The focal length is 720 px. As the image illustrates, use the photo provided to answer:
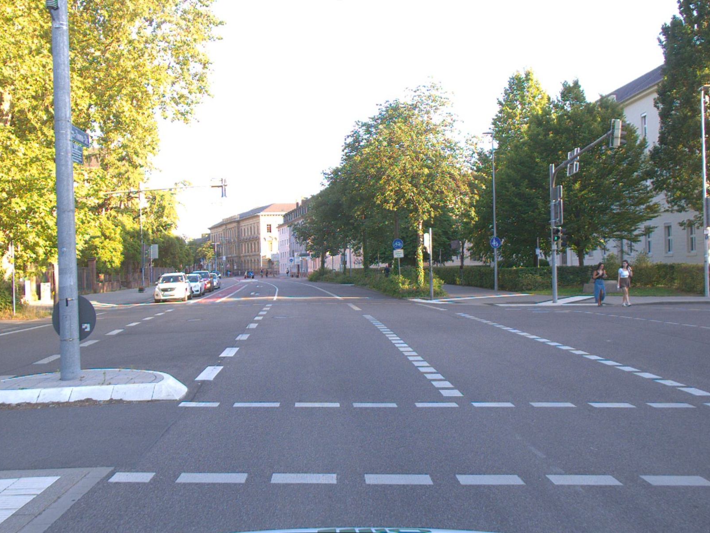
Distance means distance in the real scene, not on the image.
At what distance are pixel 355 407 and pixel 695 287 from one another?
29.3 meters

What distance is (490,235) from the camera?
4936 centimetres

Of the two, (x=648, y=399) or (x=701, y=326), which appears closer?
(x=648, y=399)

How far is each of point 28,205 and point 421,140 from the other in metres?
17.7

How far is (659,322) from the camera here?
19.0 m

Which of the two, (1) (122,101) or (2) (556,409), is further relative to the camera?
(1) (122,101)

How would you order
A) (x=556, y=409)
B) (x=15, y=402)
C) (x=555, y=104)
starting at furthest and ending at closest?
(x=555, y=104)
(x=15, y=402)
(x=556, y=409)

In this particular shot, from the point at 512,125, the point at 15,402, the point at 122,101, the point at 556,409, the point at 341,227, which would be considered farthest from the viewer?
the point at 341,227

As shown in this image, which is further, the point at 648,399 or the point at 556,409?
the point at 648,399

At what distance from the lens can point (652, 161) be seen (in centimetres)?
3886

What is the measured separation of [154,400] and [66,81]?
13.6ft

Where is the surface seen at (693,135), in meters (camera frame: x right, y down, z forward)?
(16.21, -5.97, 34.74)

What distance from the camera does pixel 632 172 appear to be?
125 ft

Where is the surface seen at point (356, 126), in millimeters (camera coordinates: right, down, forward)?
(65, -8284, 44562)

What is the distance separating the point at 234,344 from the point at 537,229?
29.3 meters

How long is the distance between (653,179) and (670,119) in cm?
330

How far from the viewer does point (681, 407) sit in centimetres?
824

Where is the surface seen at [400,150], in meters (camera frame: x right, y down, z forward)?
(2.41, -5.78, 37.68)

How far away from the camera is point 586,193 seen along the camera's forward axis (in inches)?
1478

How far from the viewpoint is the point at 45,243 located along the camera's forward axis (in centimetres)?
3011

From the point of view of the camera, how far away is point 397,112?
3666 centimetres

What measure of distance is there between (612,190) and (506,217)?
6431mm

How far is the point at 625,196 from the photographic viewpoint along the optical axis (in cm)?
4212
